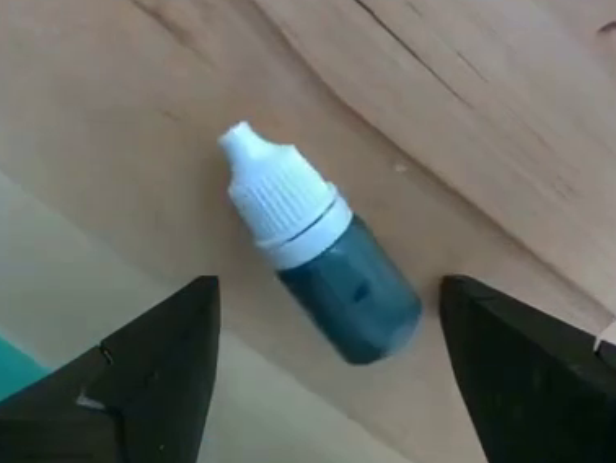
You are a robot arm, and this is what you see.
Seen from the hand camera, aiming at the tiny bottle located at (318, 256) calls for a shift up.
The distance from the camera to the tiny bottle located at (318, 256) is 9.6 cm.
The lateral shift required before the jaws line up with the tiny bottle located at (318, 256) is 0.6 cm to the left.
